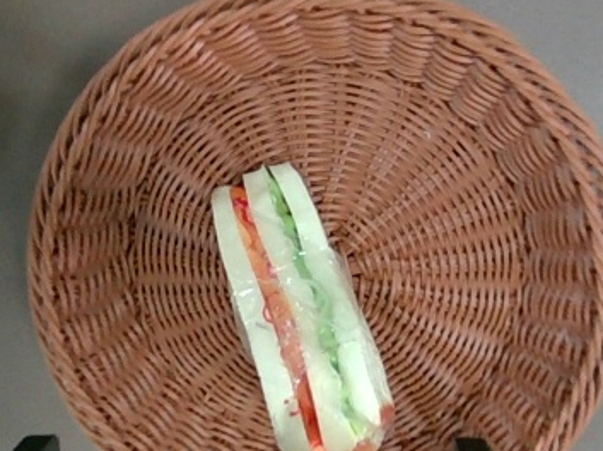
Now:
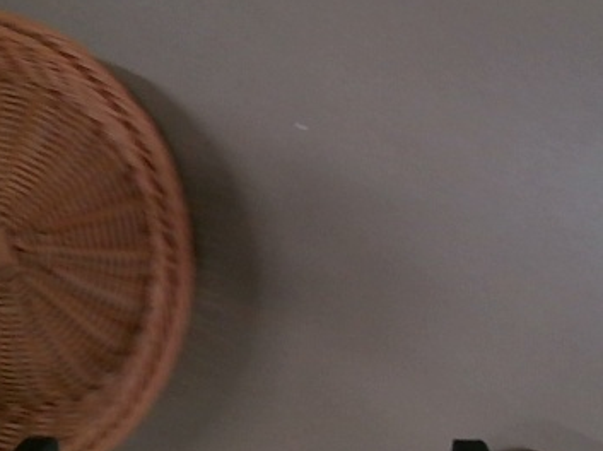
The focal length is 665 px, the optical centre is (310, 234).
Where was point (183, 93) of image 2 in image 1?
[577, 93]
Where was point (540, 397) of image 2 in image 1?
out of view
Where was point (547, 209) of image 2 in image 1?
out of view
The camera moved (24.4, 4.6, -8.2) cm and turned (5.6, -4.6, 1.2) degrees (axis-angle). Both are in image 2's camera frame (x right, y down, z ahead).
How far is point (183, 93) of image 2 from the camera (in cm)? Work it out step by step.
In image 1: (577, 93)
Lens distortion: small
Corrected for the turn = (577, 93) rotated by (-5.6, 4.6, -1.2) degrees = (634, 150)
Shift in x = 634 - 183 = 451 px
Pixels from centre = 634 - 310 = 324 px
Depth = (focal length * move right - pixels from centre * move ahead) / shift = (665 * 24.4 - 324 * (-8.2)) / 451 = (16226 - (-2656.8)) / 451 = 18882.8 / 451 = 41.9 cm
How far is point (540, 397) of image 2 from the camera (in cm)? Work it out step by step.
In image 1: out of view, so can't triangulate
Depth by eye ~ 39.8 cm
